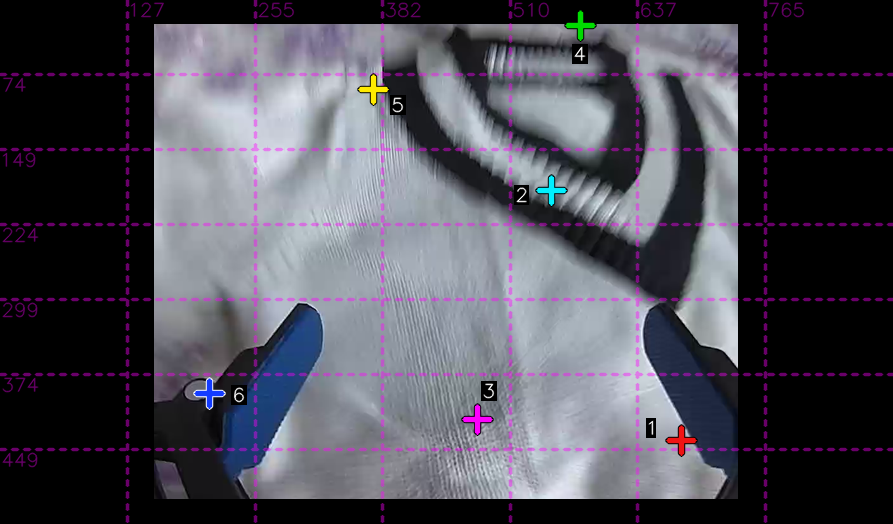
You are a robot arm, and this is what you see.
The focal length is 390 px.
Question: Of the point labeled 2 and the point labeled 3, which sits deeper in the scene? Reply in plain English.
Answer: The point labeled 2, I'd say.

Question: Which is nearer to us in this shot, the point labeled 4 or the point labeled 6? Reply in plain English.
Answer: The point labeled 6, I think.

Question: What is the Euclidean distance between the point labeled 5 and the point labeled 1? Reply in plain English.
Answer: Estimated: 9 in.

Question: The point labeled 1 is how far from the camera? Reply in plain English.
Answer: It's 5 in away.

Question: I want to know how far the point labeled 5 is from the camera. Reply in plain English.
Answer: Estimated at 9 in.

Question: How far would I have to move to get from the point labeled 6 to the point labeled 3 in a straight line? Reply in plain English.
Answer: It comes to 3 in.

